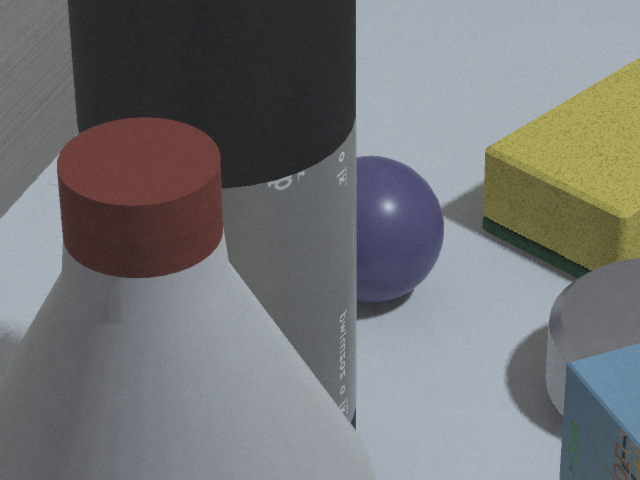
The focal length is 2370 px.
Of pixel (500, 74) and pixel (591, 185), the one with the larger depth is pixel (500, 74).
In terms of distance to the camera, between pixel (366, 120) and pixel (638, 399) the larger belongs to pixel (366, 120).
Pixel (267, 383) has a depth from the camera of 45.0 cm.
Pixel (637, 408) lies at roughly 70.5 cm from the camera.
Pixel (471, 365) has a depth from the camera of 89.2 cm.
